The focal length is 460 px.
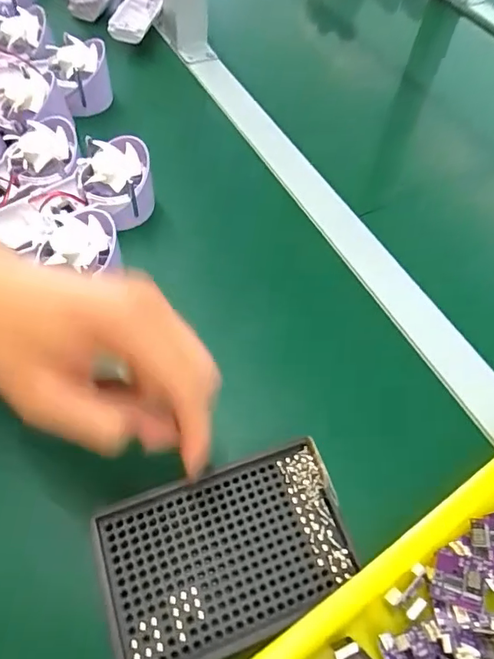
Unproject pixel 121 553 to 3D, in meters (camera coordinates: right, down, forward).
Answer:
(-0.070, 0.124, 0.255)

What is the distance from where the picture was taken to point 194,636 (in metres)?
0.239

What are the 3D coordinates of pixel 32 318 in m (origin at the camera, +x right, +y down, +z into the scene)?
(-0.095, -0.005, 0.203)

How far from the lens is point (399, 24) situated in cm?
100.5

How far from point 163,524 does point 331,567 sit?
98 mm

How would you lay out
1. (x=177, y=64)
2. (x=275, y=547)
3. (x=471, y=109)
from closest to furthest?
(x=275, y=547) < (x=177, y=64) < (x=471, y=109)

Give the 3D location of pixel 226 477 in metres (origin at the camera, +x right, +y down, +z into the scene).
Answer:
(-0.013, 0.090, 0.281)

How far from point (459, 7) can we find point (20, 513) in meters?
0.865

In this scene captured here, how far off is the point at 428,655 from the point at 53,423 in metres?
0.225

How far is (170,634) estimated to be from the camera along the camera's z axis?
0.782ft

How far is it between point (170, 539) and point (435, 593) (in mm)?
148

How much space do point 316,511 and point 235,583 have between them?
0.199 ft

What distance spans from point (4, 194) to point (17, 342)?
0.775 ft

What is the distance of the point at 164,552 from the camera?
0.841 feet

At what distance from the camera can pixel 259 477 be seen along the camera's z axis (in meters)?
0.283

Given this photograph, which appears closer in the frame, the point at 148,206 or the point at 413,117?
the point at 148,206

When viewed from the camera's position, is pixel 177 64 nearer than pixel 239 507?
No

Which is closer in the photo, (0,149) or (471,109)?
(0,149)

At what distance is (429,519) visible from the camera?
0.846 feet

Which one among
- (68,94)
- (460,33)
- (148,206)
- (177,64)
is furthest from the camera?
(460,33)

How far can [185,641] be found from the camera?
238mm

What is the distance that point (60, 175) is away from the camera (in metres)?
0.381

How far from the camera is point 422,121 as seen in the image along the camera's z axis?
0.830m
